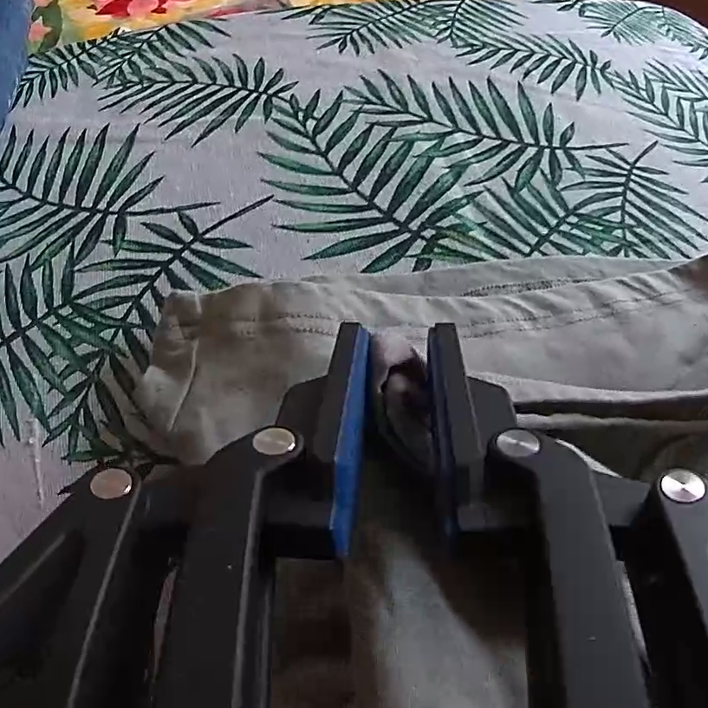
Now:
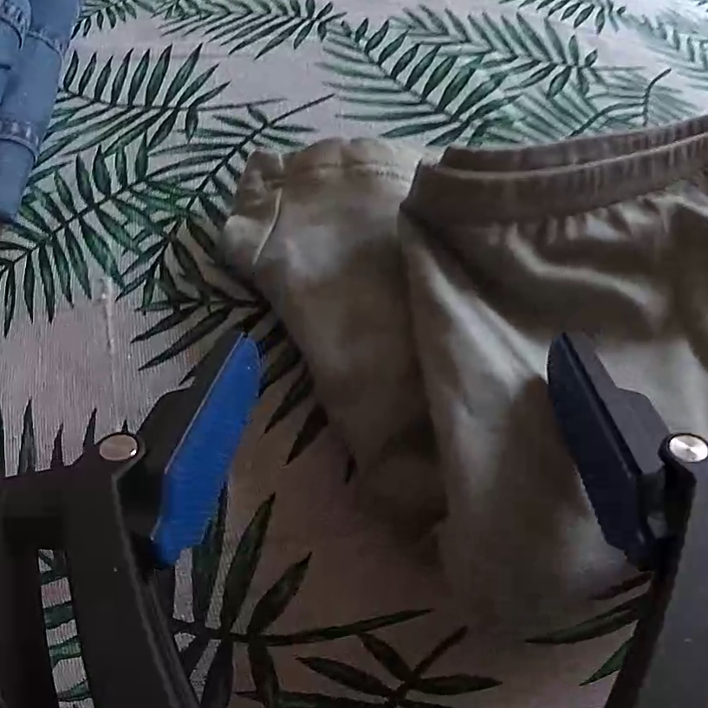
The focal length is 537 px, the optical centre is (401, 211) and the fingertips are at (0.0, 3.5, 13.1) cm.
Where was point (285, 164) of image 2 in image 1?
[203, 308]
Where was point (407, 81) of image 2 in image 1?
[355, 178]
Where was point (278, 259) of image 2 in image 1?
[192, 430]
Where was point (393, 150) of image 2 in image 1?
[320, 295]
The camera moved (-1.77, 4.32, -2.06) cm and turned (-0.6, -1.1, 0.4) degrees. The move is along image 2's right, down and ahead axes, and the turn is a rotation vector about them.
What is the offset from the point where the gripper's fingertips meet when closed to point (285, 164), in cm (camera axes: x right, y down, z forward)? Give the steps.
Same point in image 1: (203, 308)
Lens distortion: small
With the camera's turn undone = (203, 308) rotated by (0.6, 1.1, -0.4) degrees = (216, 303)
Shift in y = 303 - 164 = 139 px
Pixels from centre = 303 - 211 = 92 px
Depth = (focal length * move down - pixels from centre * move ahead) / shift = (537 * 4.32 - 92 * (-2.06)) / 139 = (2319.84 - (-189.52)) / 139 = 2509.36 / 139 = 18.1 cm
Right of the camera = (x - centre x) * depth / focal length = (285 - 401) * 18.1 / 537 = -3.9 cm
Down from the camera = (y - centre y) * depth / focal length = (164 - 211) * 18.1 / 537 = -1.6 cm
From the fingertips = (right, down, depth) - fingertips = (-3.9, -1.6, 18.1) - (0.0, 3.5, 13.1) = (-3.9, -5.1, 5.0) cm
Between the fingers? no
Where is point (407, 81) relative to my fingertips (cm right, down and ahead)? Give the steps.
Same point in image 1: (355, 178)
Lens distortion: small
With the camera's turn undone = (355, 178) rotated by (0.6, 1.1, -0.4) degrees = (365, 173)
Shift in y = 173 - 81 = 92 px
Pixels from centre = 173 - 211 = -38 px
Depth = (focal length * move down - pixels from centre * move ahead) / shift = (537 * 4.32 - (-38) * (-2.06)) / 92 = (2319.84 - 78.28) / 92 = 2241.56 / 92 = 24.4 cm
Right of the camera = (x - centre x) * depth / focal length = (407 - 401) * 24.4 / 537 = 0.3 cm
Down from the camera = (y - centre y) * depth / focal length = (81 - 211) * 24.4 / 537 = -5.9 cm
From the fingertips = (right, down, depth) - fingertips = (0.3, -5.9, 24.4) - (0.0, 3.5, 13.1) = (0.3, -9.4, 11.3) cm
Between the fingers? no
